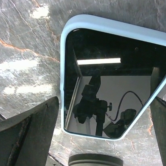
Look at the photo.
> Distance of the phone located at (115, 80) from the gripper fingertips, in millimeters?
38 millimeters
